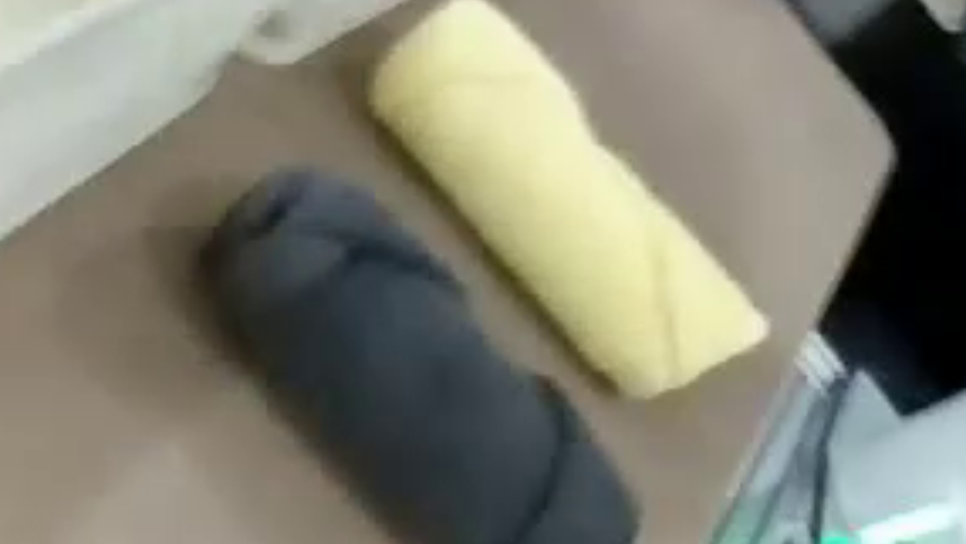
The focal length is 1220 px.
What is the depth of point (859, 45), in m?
1.832
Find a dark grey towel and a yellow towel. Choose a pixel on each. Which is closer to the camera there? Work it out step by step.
Dark grey towel: pixel (461, 444), depth ~ 45.0 cm
Yellow towel: pixel (467, 96), depth ~ 56.0 cm
Depths: 45.0 < 56.0
Closer to the camera: dark grey towel
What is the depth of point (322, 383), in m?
0.457
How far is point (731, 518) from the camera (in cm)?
85.7
